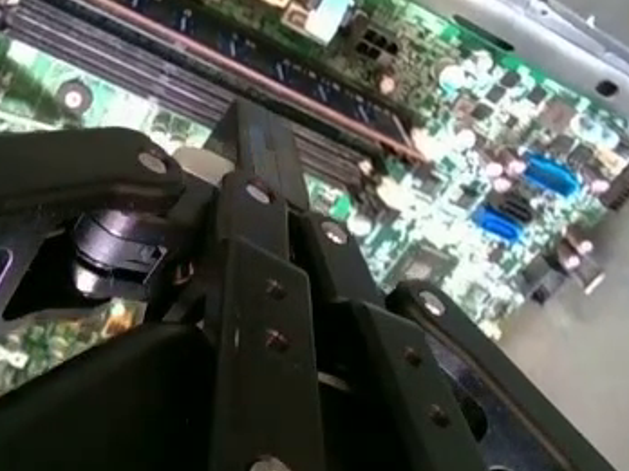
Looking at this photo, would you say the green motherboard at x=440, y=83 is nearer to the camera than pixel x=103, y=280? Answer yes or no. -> no
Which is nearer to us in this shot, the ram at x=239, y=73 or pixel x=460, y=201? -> The ram at x=239, y=73 is nearer.
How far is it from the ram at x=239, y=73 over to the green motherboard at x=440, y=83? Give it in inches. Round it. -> ~3 in
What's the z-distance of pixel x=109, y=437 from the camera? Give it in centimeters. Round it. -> Estimated at 7 cm.
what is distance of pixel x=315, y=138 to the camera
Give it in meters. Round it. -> Estimated at 0.24 m.
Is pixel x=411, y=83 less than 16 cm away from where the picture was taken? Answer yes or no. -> no
